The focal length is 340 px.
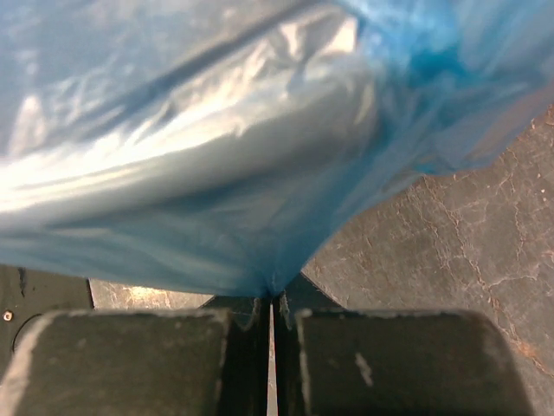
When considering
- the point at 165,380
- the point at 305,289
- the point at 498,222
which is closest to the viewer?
the point at 165,380

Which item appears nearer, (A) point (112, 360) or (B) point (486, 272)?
(A) point (112, 360)

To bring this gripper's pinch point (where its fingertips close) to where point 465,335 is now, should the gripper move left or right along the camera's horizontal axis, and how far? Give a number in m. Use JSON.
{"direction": "right", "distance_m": 0.020}

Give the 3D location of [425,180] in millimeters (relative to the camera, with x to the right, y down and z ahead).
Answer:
(129, -25, 291)

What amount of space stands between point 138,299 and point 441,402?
322mm

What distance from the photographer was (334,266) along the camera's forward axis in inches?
11.71

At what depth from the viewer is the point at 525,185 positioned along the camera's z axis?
0.936 ft

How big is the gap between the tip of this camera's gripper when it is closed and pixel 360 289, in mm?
173

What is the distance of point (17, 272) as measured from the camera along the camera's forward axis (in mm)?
317

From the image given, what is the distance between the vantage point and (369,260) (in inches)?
11.62

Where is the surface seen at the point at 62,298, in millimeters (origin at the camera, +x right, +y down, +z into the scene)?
(-199, 83, 314)

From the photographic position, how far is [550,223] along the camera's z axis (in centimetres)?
28.4

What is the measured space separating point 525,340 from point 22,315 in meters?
0.451

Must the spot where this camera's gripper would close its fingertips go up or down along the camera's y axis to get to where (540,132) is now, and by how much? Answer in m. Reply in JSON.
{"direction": "up", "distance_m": 0.083}

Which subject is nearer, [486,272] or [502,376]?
[502,376]

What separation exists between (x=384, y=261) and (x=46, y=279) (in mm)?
312

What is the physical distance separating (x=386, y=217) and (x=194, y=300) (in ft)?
0.610

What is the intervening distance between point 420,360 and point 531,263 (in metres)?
0.328

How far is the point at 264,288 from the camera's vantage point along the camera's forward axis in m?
0.095

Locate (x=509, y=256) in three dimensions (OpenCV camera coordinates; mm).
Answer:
(200, 41, 287)

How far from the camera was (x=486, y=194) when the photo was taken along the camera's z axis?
288 millimetres

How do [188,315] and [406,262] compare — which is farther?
[406,262]

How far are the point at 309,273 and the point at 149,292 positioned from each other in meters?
0.147

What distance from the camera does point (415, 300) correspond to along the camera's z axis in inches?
11.51

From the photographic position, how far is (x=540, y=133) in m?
0.284

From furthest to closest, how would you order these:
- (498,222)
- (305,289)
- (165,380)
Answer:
(498,222)
(305,289)
(165,380)

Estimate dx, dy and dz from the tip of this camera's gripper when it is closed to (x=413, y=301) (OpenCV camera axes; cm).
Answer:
(12.2, 6.2, 14.3)
